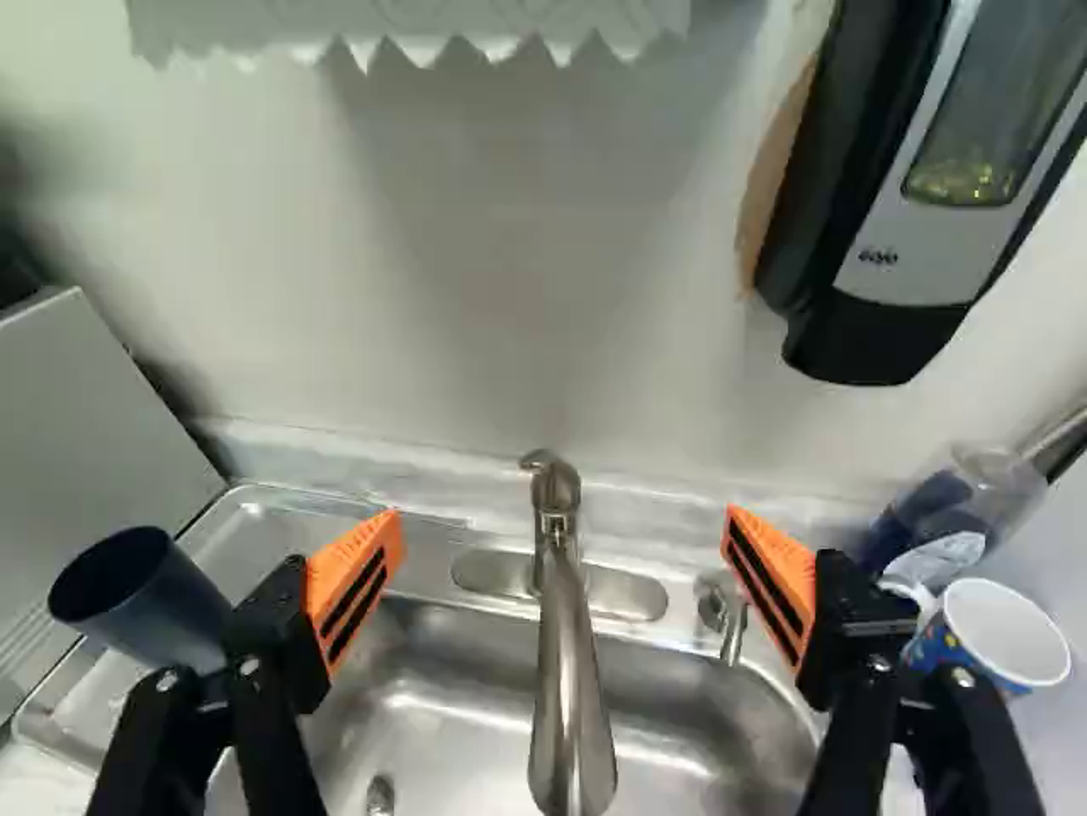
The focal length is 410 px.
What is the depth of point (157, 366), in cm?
53.6
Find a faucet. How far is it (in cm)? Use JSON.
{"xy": [571, 680], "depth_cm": 23.8}
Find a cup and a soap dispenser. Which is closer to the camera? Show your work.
Cup: pixel (143, 600), depth ≈ 31.1 cm
Soap dispenser: pixel (918, 204), depth ≈ 20.6 cm
Compare the depths: 20.6 < 31.1
Answer: soap dispenser
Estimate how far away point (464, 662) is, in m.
0.543
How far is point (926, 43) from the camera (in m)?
0.168
